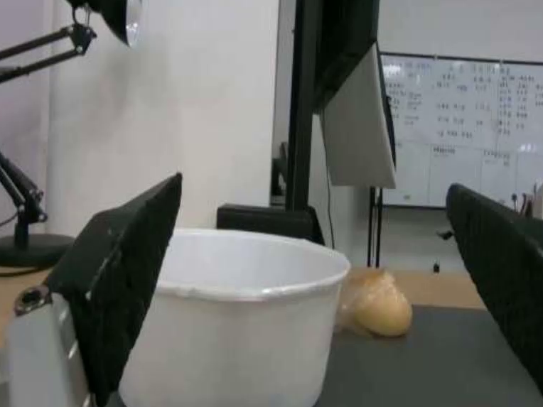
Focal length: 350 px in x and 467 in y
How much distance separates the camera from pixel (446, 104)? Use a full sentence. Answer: The depth of pixel (446, 104) is 2.800 m.
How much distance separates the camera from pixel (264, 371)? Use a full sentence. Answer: The depth of pixel (264, 371) is 0.251 m.
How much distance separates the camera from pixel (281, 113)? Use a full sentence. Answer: The depth of pixel (281, 113) is 3.011 m.
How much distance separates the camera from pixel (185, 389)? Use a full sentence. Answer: The depth of pixel (185, 389) is 0.250 m.
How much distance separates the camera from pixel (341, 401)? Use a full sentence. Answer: The depth of pixel (341, 401) is 0.315 m.
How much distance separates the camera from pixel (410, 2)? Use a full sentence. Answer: The depth of pixel (410, 2) is 2.834 m.
